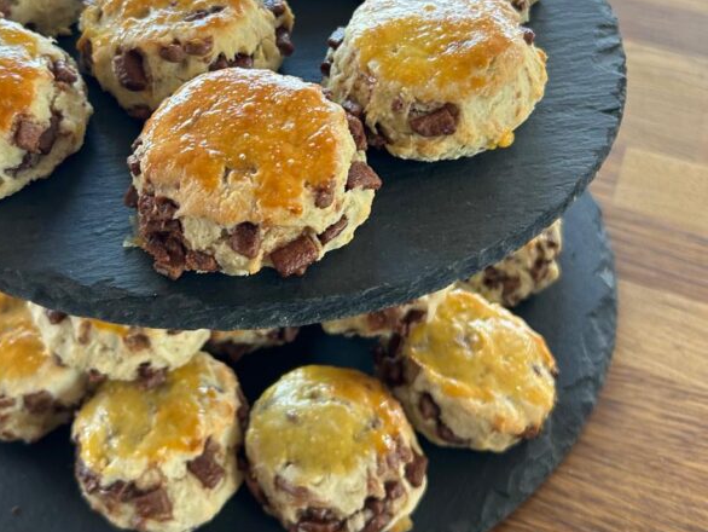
[request] How much jaw opening does the chocolate chip scone at (x=248, y=177) require?
A: 2.3 cm B: 1.4 cm C: 6.6 cm D: 3.9 cm
[reply] C
[request] What's the depth to the chocolate chip scone at (x=248, y=177)?
A: 129.8 cm B: 70.2 cm C: 37.9 cm D: 240.1 cm
[reply] C
[request] how far is the round slate tray at (x=348, y=279) from the chocolate chip scone at (x=248, y=177) in real life
A: 3.9 cm B: 6.8 cm C: 2.3 cm
[reply] A
